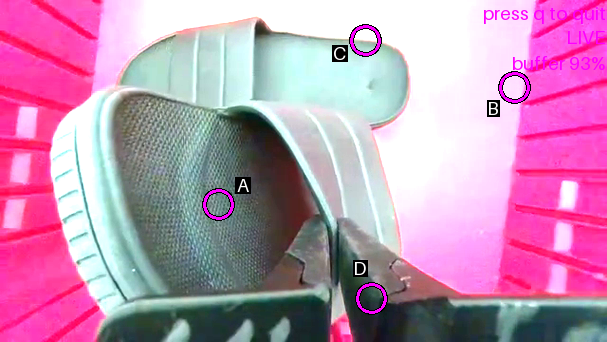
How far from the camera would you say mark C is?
10 inches
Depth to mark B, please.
11 inches
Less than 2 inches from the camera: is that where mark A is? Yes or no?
No
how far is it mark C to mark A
8 inches
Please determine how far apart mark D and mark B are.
12 inches
